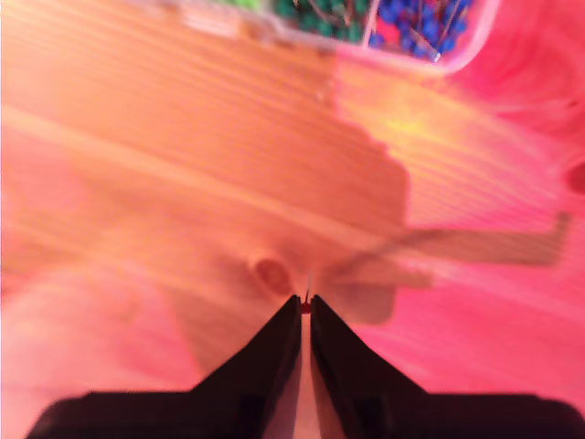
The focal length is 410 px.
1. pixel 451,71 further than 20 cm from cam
no
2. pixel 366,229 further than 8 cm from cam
yes
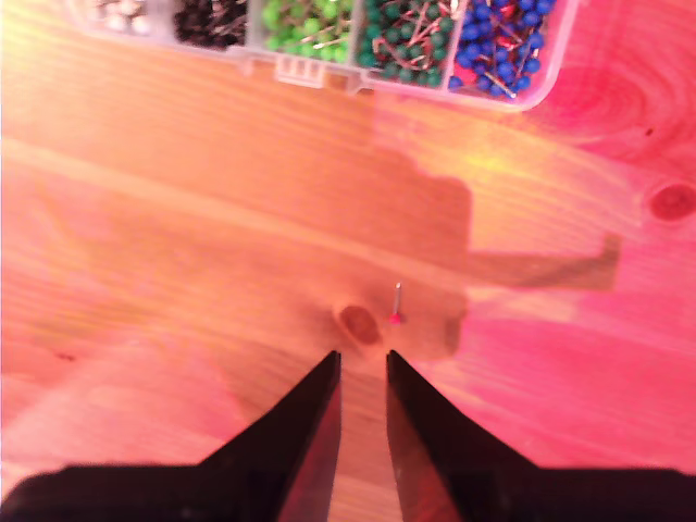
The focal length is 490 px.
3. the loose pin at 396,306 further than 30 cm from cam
no
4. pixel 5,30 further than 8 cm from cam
yes
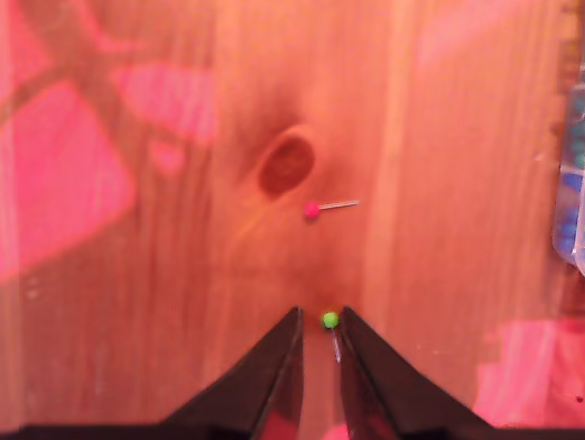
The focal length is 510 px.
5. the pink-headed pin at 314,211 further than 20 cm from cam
no
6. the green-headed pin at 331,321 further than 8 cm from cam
yes
